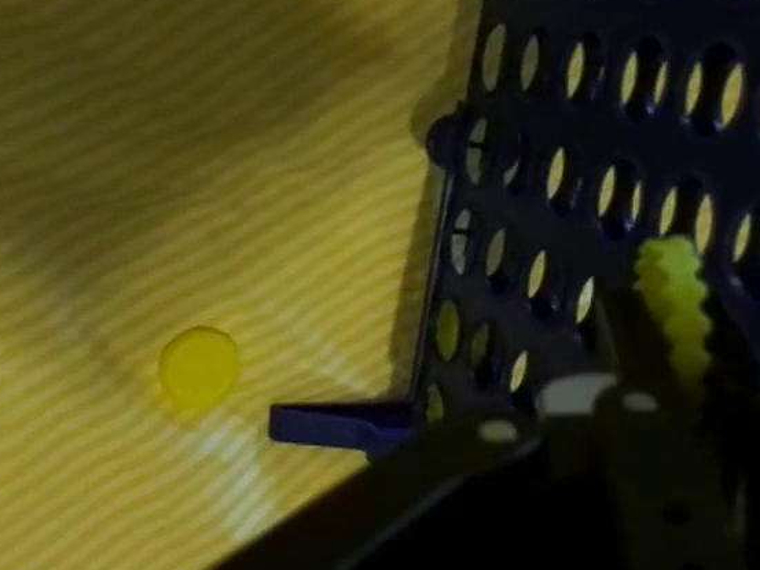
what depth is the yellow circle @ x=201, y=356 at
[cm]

40.6 cm, roughly.

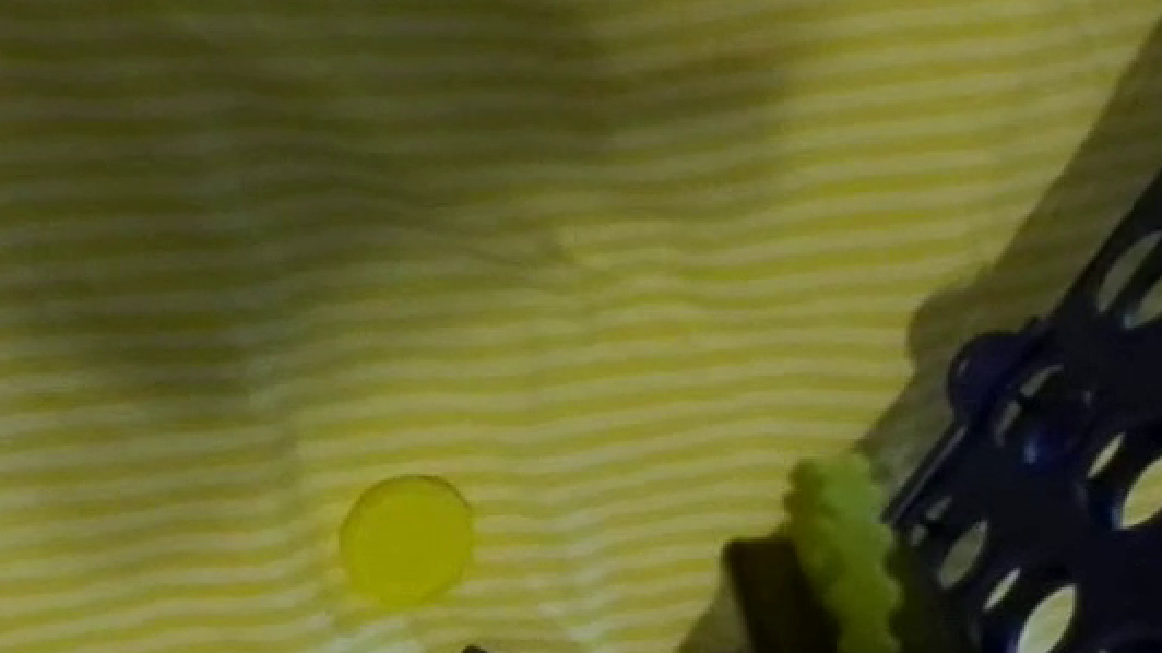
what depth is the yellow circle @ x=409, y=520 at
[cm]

37.0 cm, roughly.

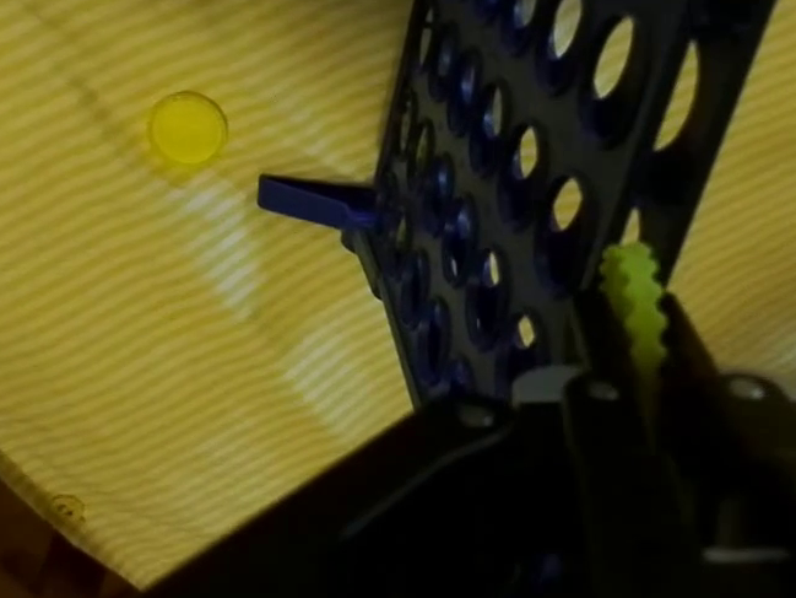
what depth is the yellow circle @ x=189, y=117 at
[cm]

38.1 cm, roughly.

